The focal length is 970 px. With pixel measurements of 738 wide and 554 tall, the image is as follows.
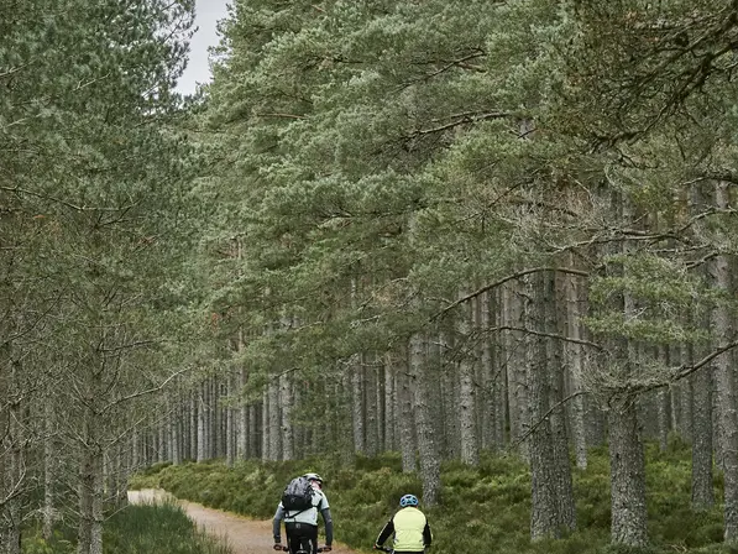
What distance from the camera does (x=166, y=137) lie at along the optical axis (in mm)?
11775

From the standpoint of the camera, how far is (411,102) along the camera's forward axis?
53.9ft

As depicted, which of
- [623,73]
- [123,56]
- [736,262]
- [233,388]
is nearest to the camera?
[623,73]

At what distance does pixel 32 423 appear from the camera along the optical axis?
1335 cm

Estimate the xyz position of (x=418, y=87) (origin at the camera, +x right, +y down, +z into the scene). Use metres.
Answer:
(0.84, -3.21, 16.55)

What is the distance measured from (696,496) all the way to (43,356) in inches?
492

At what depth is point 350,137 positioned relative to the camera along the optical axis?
16352 mm

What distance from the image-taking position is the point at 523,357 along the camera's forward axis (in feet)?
67.1

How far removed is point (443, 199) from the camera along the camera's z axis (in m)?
14.7

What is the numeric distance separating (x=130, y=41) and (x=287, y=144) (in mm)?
8112

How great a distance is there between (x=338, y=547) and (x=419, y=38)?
11426mm

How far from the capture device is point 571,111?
702 centimetres

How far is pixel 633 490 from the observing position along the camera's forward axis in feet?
49.0

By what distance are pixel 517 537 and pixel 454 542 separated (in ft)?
4.25

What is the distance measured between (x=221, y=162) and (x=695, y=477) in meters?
15.0

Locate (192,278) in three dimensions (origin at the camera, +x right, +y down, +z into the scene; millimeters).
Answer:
(-2548, 28, 14045)

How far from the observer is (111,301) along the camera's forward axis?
1204cm

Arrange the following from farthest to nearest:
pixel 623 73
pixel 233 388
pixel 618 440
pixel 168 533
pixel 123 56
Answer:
pixel 233 388, pixel 168 533, pixel 618 440, pixel 123 56, pixel 623 73

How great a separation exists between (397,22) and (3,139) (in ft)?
29.0

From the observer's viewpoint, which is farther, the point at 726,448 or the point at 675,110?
the point at 726,448

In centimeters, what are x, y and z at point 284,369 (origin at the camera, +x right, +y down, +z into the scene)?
(-168, 185, 1949)

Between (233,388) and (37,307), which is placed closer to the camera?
(37,307)
